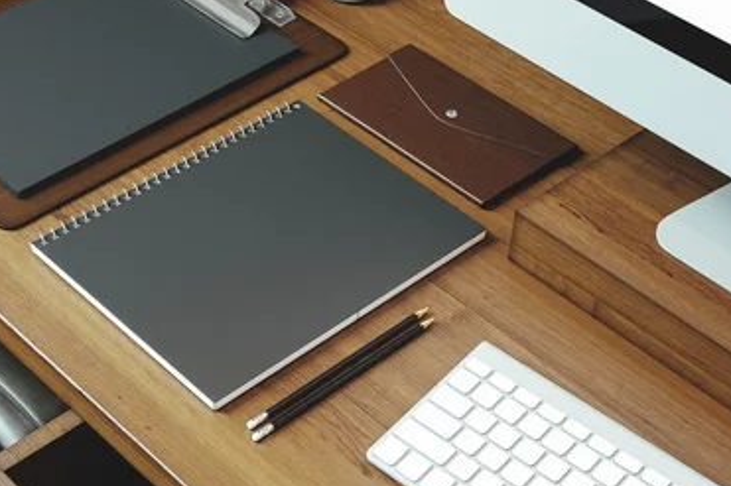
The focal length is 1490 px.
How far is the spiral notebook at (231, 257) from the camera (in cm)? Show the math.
Endpoints: (34, 251), (482, 229)
Physical size ~ 29.9 cm
Size in the image = sqrt((482 - 34)**2 + (251 - 229)**2) = 449 px
Depth = focal length * physical size / size in the image = 1490 * 29.9 / 449 = 99.2 cm
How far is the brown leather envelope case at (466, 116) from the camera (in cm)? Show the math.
Endpoints: (321, 94), (579, 155)
Physical size ~ 19.6 cm
Size in the image = sqrt((579 - 321)**2 + (155 - 94)**2) = 265 px
Depth = focal length * physical size / size in the image = 1490 * 19.6 / 265 = 110.2 cm
